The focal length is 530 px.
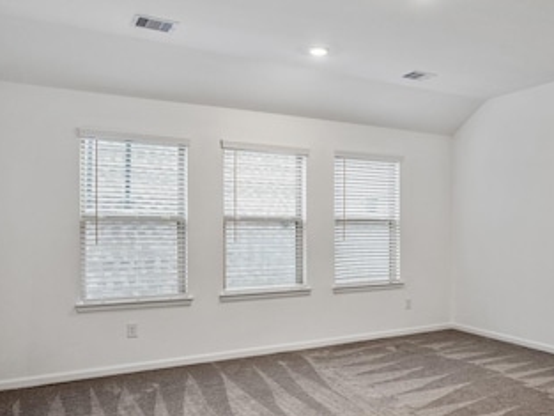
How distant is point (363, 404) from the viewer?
3667 millimetres

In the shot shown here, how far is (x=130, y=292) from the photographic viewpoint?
4788 millimetres

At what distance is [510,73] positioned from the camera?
4.69 metres

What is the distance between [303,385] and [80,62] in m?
3.07

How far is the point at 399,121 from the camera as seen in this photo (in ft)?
19.0

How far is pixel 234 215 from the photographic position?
16.9 feet

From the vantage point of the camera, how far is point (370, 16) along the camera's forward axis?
3598 mm

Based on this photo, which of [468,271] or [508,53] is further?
[468,271]

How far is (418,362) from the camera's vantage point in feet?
15.4

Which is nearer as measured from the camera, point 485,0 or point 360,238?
point 485,0

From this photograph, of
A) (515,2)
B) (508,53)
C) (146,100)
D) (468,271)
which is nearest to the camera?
(515,2)

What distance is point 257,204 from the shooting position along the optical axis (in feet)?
17.2

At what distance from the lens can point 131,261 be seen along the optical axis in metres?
4.80

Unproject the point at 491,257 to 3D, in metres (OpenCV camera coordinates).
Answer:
(2.39, 0.55, 5.54)

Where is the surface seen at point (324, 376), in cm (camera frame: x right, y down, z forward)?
(42, 142, 440)

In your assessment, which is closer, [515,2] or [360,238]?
[515,2]

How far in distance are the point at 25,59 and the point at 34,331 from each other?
210 cm

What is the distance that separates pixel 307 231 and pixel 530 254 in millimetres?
2301

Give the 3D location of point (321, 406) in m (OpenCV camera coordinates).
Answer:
(0.33, 1.41, 3.69)

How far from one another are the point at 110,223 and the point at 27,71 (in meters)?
1.32

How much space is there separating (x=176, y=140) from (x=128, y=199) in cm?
66

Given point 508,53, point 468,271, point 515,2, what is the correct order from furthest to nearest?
point 468,271 → point 508,53 → point 515,2

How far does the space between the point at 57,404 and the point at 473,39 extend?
4.06 metres
